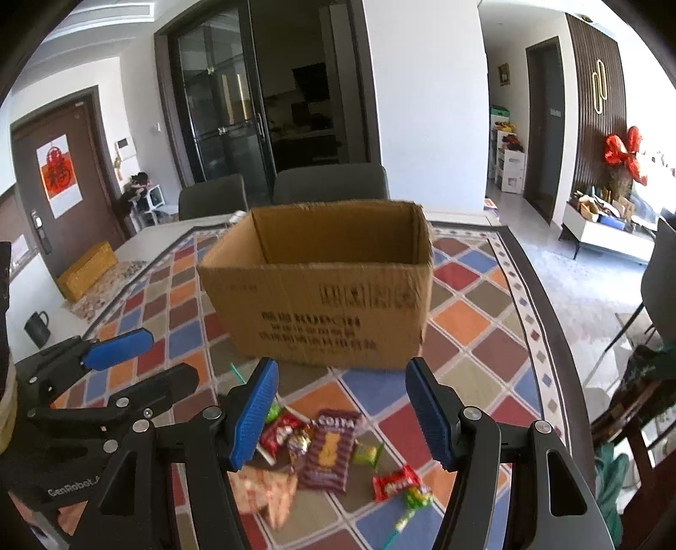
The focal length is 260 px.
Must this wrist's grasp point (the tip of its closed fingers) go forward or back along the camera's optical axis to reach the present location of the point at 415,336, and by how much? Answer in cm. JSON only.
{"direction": "forward", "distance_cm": 11.0}

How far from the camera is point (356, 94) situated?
118.4 cm

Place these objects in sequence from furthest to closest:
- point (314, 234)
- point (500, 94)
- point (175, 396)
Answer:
point (500, 94) > point (314, 234) > point (175, 396)

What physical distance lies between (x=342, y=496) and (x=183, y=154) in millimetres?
2243

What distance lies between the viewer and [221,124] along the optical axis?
143.8 centimetres

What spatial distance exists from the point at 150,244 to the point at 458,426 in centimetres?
104.4

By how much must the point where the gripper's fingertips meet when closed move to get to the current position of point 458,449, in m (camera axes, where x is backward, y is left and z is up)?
(0.071, -0.032, -0.008)

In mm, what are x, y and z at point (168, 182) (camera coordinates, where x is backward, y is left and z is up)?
(-1684, 1443, 910)

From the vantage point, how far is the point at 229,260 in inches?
11.69

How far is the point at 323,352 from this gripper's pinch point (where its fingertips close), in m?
0.158

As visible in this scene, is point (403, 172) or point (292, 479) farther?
point (403, 172)

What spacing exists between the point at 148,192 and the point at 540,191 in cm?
409.8

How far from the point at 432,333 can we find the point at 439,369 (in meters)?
0.058

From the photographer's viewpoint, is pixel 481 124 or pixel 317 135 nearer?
pixel 481 124

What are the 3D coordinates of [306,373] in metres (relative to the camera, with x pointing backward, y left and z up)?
(-0.306, 0.042, -0.100)

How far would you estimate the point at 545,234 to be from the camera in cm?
191.1

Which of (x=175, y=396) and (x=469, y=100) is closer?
(x=175, y=396)

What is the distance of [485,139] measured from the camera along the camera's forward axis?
105.0cm

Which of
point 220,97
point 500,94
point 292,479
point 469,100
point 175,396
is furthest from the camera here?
point 500,94

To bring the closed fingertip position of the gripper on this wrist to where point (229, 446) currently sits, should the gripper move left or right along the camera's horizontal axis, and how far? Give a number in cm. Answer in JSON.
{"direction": "left", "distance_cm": 3.3}

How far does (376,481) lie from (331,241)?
11.47 inches

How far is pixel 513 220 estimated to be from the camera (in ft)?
7.133

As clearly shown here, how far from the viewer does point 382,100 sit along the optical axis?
1.064 m

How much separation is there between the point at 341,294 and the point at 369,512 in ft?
0.668

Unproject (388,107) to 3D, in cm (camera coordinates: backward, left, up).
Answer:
(-108.2, -24.3, 94.2)

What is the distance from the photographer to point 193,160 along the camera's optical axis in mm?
1624

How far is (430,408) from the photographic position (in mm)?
79
